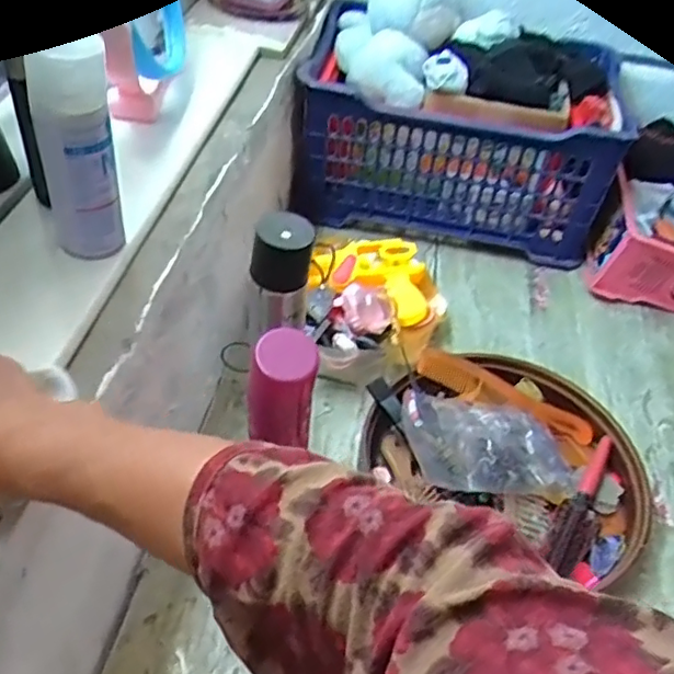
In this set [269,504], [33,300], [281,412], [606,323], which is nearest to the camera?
[269,504]

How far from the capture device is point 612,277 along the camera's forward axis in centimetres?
89.0

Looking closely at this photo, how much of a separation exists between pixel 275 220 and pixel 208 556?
30.3cm

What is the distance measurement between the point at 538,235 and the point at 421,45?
11.66 inches

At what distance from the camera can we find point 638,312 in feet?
2.927

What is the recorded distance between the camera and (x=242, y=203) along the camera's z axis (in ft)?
2.346

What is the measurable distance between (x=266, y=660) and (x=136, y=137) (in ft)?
1.650

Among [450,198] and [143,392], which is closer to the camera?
[143,392]

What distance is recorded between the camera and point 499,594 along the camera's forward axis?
9.72 inches

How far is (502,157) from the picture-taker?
2.700 feet

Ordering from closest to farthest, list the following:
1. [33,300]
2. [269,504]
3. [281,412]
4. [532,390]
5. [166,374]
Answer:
[269,504]
[281,412]
[166,374]
[33,300]
[532,390]

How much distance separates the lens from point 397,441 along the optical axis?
0.702m

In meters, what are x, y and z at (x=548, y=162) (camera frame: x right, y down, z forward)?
(0.262, -0.216, 0.809)

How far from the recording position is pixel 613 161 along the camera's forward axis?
0.784 m

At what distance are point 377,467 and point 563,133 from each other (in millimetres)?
446

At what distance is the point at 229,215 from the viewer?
0.673 m

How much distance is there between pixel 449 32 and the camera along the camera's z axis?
2.817 feet

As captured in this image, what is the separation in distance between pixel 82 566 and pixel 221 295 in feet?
0.974

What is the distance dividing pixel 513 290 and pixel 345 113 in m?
0.326

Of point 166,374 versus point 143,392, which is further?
point 166,374

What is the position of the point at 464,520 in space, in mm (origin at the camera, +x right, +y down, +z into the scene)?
(55, 80, 286)

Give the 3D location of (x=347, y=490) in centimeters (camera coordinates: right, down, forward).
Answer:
(0.5, 7.0, 30.0)

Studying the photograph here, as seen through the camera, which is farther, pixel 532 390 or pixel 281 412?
pixel 532 390
